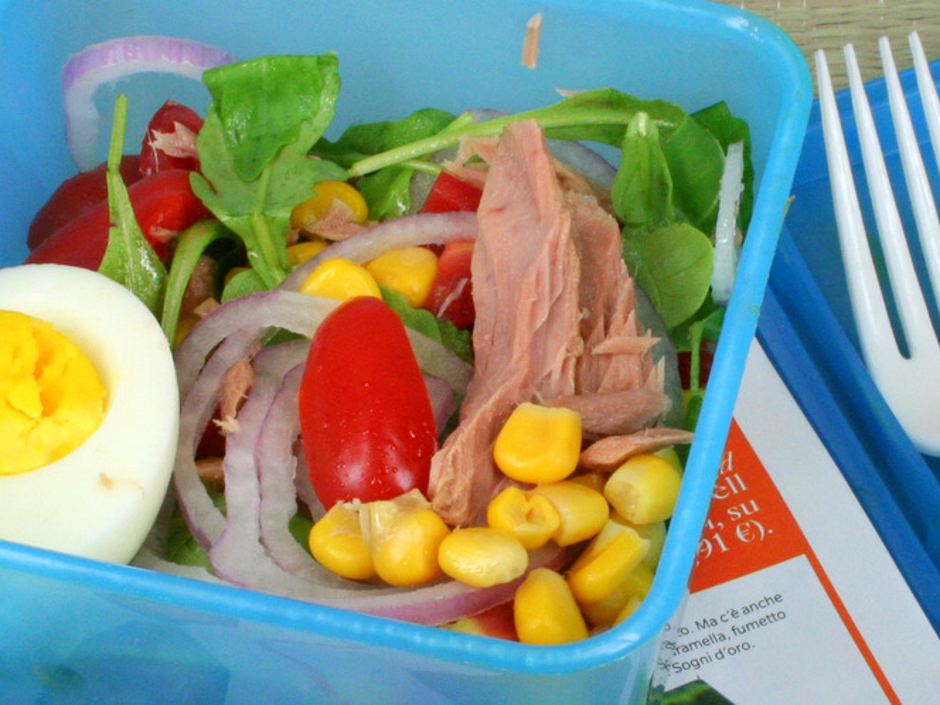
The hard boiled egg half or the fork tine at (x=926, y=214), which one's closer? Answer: hard boiled egg half
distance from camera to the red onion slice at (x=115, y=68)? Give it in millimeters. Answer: 282
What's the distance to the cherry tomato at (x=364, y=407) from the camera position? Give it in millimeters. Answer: 237
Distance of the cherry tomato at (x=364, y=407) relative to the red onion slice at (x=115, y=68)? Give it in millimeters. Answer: 83
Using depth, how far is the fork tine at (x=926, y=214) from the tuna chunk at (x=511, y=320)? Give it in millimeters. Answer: 88
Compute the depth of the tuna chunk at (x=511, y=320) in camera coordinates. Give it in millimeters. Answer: 255
